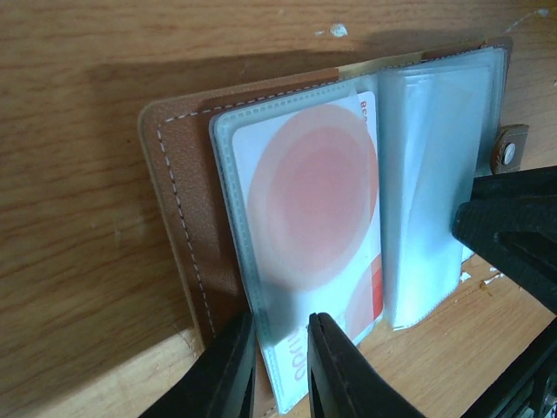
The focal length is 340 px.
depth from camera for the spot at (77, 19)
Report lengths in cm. Looks like 6.7 cm.
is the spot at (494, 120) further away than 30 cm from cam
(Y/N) N.
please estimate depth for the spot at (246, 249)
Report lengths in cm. It's 8.3 cm away.
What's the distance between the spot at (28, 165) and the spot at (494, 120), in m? They're about 0.164 m apart.
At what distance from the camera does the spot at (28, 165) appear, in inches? I'd estimate 2.7 in.
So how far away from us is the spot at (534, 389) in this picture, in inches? It's about 13.1 in away.
